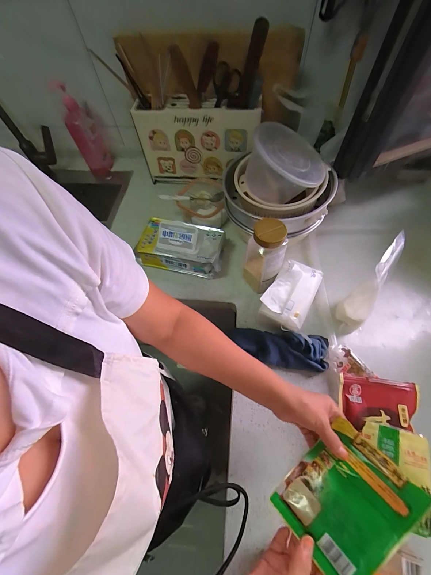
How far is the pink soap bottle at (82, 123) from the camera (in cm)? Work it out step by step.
Opposite edges: (55, 81), (107, 176)
True size ~ 36.1 cm
Size in the image = sqrt((107 - 55)**2 + (176 - 81)**2) = 108 px
Focal length ~ 240 px
Distance from the camera = focal length * true size / size in the image = 240 * 36.1 / 108 = 80.2 cm
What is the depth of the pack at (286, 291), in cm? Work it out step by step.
Opposite edges: (303, 263), (276, 323)
True size ~ 14.4 cm
Size in the image = sqrt((303 - 276)**2 + (323 - 263)**2) = 66 px
Distance from the camera = focal length * true size / size in the image = 240 * 14.4 / 66 = 52.4 cm
